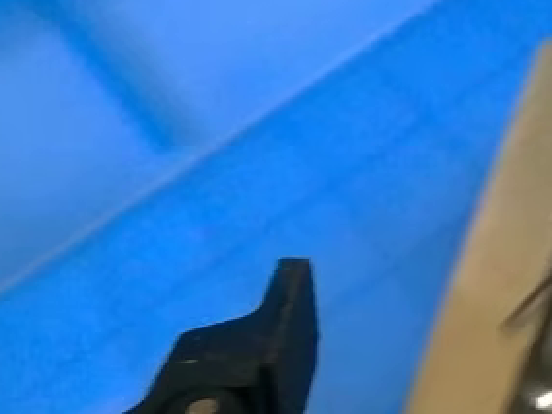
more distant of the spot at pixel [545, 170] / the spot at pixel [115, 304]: the spot at pixel [115, 304]
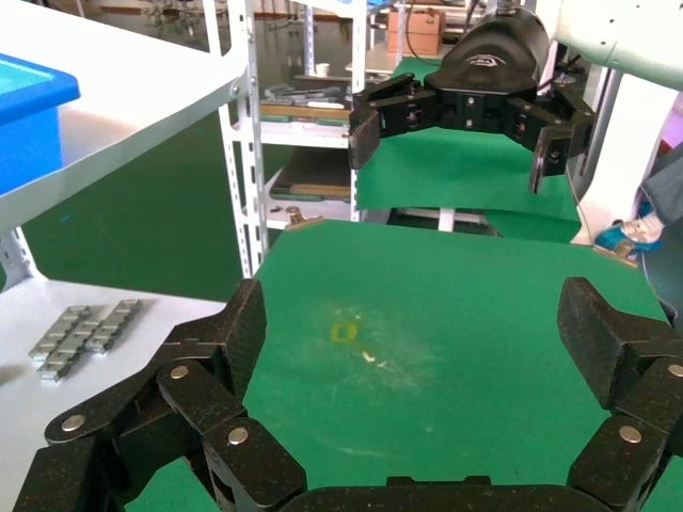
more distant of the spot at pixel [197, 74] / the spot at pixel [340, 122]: the spot at pixel [340, 122]
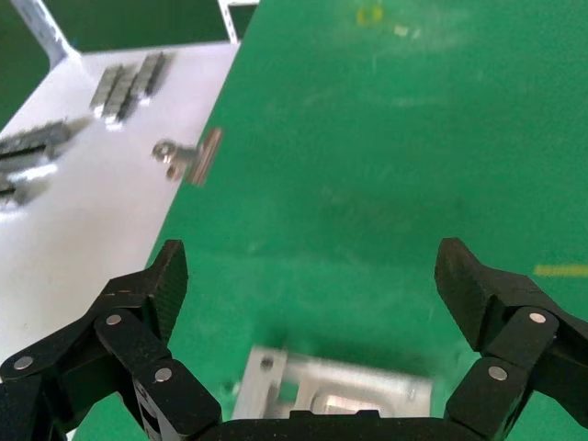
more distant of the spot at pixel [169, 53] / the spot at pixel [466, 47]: the spot at pixel [169, 53]
